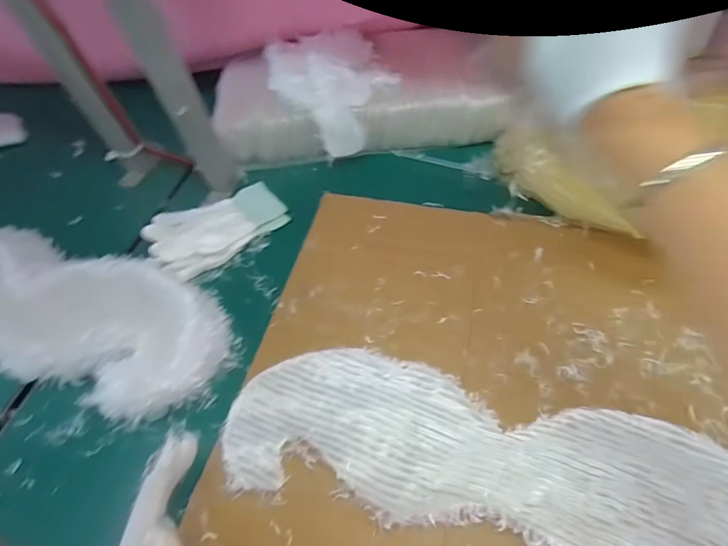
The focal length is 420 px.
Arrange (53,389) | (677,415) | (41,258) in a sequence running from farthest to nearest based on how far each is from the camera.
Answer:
(41,258) → (53,389) → (677,415)

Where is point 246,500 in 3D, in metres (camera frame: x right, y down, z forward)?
(-0.095, 0.186, 0.352)

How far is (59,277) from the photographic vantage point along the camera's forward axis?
467 mm

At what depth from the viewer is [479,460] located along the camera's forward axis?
0.353m

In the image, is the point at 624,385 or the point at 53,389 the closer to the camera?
the point at 624,385

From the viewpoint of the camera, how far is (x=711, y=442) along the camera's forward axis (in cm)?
33.5

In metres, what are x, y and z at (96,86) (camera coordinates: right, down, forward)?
(-0.322, -0.225, 0.528)

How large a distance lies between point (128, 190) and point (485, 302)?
0.507 m

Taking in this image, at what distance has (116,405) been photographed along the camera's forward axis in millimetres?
385

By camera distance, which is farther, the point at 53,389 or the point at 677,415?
the point at 53,389

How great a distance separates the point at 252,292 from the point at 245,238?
0.074m

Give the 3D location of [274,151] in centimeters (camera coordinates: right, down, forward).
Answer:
(-12.1, -16.7, 58.8)

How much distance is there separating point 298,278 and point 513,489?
0.979 feet

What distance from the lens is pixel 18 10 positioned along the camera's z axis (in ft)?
1.465

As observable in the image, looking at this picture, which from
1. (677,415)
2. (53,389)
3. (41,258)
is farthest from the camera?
(41,258)

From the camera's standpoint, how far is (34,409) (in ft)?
1.407

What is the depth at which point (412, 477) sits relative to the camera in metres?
0.350

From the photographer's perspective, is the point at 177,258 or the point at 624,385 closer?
the point at 624,385

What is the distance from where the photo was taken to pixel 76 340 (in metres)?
0.421

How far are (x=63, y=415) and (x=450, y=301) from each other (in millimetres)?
400

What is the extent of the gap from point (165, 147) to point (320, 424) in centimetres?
48.5

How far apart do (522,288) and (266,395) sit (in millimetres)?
286

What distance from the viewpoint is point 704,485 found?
322 millimetres
